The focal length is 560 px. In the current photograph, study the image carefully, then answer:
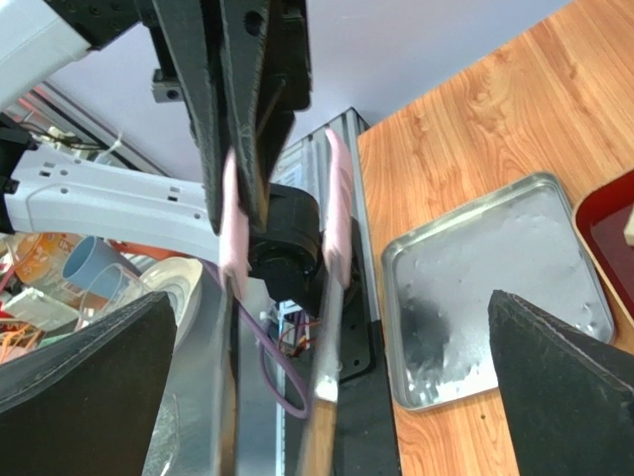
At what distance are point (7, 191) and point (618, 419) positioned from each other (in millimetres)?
471

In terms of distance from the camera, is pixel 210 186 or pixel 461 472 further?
pixel 461 472

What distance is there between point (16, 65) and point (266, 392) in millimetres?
378

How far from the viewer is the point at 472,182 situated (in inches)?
22.10

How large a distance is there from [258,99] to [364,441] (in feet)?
1.126

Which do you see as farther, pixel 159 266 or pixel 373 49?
pixel 159 266

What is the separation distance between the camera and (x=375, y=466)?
1.495 ft

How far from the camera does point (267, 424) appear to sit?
21.92 inches

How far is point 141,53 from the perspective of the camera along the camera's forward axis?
71.8cm

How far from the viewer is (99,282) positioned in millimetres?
766

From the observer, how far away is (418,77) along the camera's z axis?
2.453 ft

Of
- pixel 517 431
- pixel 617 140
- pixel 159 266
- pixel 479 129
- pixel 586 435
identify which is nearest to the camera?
pixel 586 435

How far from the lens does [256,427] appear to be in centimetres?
56.4

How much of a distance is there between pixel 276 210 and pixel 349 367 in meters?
0.162

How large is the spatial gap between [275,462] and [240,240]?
376mm

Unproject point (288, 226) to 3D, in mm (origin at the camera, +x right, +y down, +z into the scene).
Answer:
(-24, -10, 487)

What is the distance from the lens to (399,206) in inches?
24.15

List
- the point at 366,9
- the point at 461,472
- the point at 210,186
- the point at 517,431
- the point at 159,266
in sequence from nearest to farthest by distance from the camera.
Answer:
the point at 517,431 < the point at 210,186 < the point at 461,472 < the point at 366,9 < the point at 159,266

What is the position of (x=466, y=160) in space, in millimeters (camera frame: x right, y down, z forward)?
(158, -82, 584)

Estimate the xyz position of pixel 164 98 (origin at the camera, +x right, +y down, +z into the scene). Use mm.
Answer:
(-76, -70, 280)

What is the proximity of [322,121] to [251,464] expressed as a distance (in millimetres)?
474

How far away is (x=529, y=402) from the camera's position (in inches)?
4.51

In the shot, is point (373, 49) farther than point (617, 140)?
Yes
